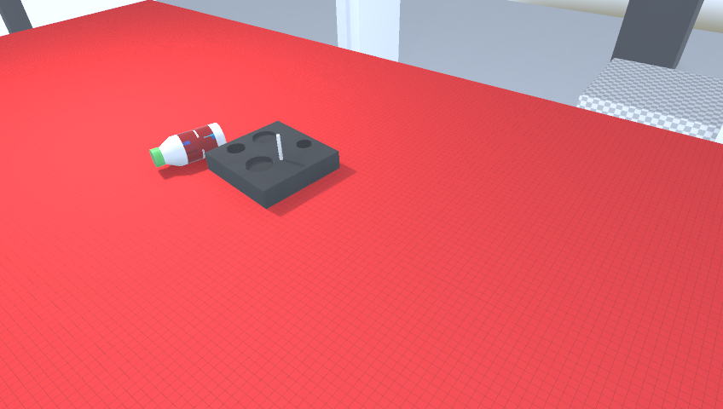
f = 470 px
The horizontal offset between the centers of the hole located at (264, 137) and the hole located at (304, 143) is 7.3 centimetres.
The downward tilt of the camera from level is 38°.
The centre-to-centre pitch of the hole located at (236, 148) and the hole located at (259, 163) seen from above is 6.6 centimetres.
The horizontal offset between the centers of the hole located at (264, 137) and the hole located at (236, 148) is 5.3 centimetres.
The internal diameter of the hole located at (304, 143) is 2.7 centimetres.
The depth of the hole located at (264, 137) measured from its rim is 0.7 centimetres.
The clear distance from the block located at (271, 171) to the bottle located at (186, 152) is 1.1 centimetres.
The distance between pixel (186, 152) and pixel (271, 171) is 15.8 centimetres.
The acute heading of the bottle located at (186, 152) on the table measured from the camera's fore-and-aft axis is 55°.
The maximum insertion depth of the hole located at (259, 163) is 0.9 centimetres.
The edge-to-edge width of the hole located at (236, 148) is 3.2 centimetres.
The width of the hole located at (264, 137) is 4.2 centimetres.
